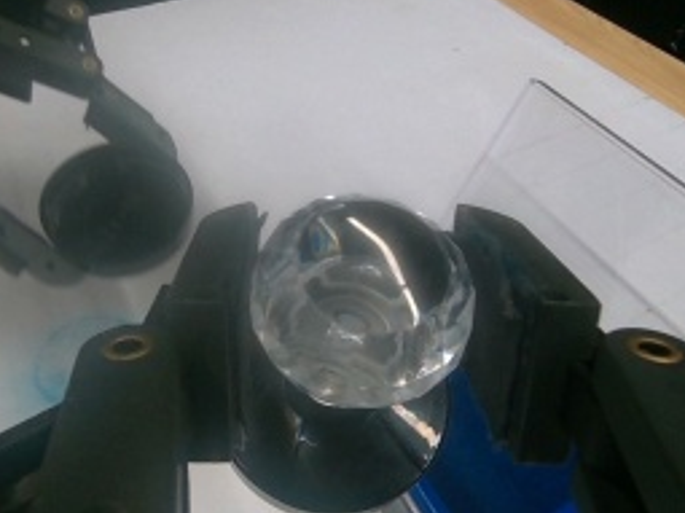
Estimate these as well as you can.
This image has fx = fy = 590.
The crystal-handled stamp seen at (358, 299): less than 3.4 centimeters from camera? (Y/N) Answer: N.
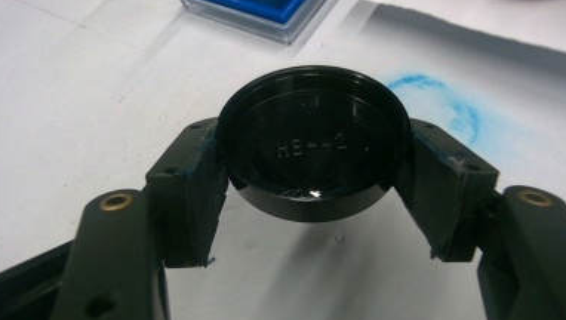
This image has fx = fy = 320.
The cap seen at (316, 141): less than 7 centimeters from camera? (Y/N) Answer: N.
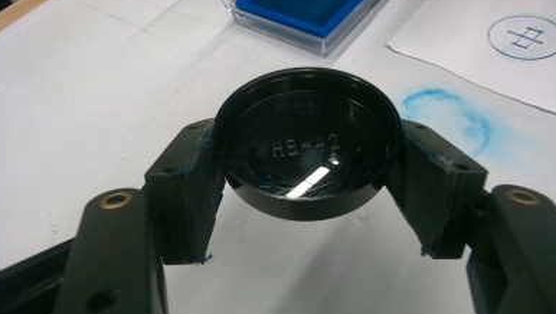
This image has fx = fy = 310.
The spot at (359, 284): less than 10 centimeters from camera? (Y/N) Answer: N.
